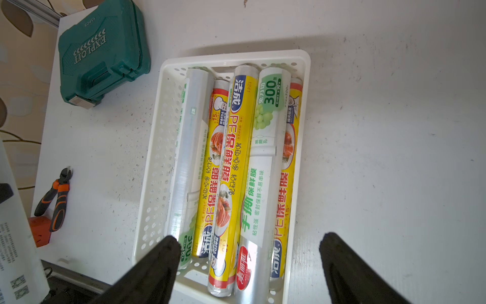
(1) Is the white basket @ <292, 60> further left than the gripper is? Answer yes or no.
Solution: no
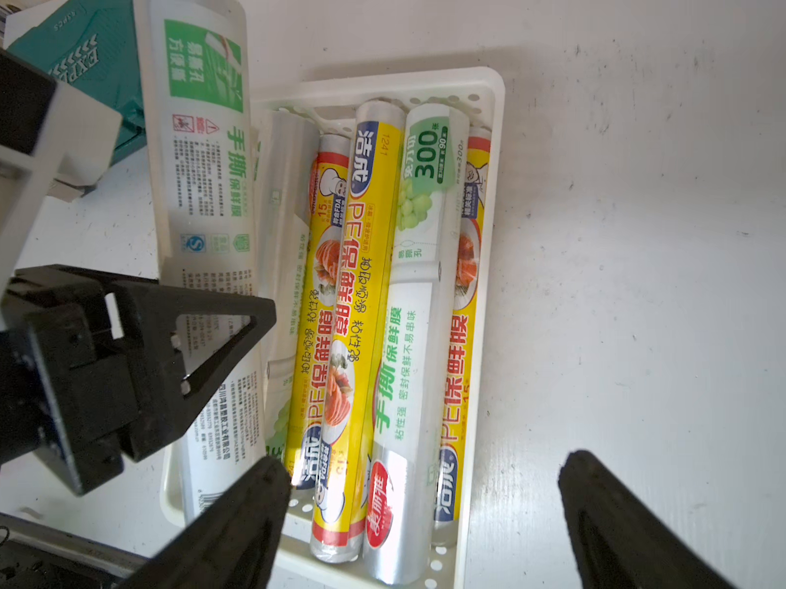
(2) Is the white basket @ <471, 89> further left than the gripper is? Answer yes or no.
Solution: no
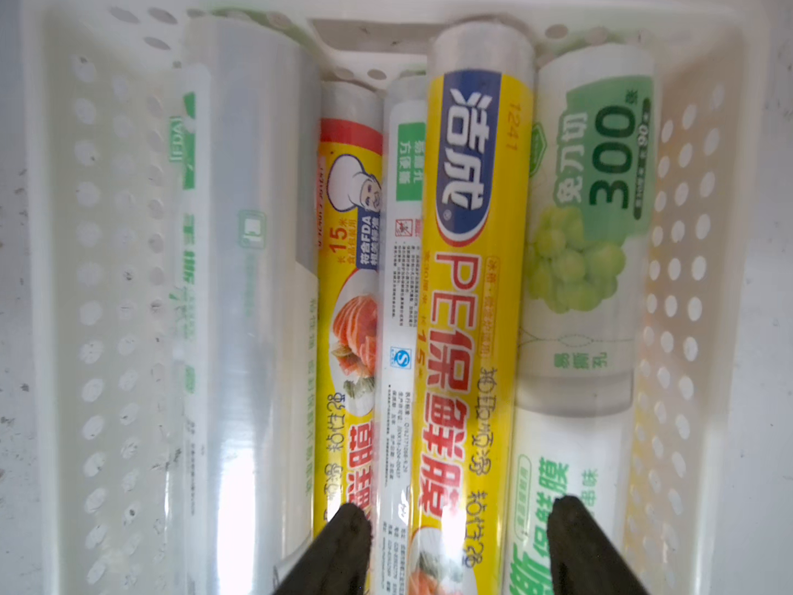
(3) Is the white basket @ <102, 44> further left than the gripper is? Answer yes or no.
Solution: yes
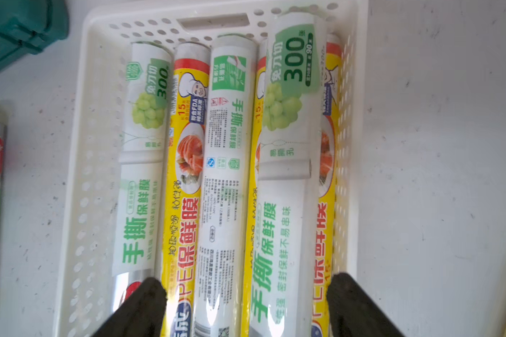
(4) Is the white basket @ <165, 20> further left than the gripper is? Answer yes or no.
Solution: yes
